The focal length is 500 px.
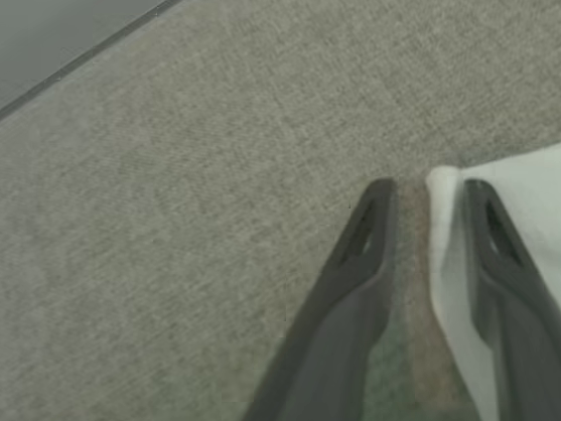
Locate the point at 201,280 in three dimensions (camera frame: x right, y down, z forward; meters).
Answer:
(-0.015, 0.014, 0.110)

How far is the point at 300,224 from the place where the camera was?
104 mm

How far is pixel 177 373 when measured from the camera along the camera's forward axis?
0.107 m

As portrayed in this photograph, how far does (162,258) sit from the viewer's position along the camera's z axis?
115 millimetres

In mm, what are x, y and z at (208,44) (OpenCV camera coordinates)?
(-17, -42, 129)

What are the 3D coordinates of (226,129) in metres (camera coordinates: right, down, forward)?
(-0.012, -0.019, 0.118)

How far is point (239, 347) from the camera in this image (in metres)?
0.103

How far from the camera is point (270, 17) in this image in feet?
0.404

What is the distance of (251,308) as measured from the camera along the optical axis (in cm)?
10.4

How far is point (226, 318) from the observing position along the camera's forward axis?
0.348 feet

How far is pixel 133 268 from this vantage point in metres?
0.116

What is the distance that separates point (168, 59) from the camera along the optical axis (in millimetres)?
133
